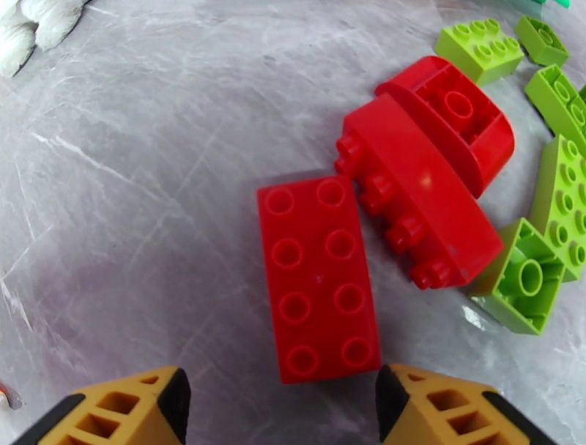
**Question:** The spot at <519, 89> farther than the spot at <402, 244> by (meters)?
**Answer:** 0.027 metres

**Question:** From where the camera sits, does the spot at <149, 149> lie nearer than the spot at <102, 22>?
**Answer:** Yes

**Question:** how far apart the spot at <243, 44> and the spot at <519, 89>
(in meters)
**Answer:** 0.160 metres

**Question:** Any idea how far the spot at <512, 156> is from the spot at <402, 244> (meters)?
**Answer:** 0.084 metres

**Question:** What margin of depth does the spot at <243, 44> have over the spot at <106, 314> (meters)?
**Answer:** 0.025 metres

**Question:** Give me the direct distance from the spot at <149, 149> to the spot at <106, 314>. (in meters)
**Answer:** 0.079 metres

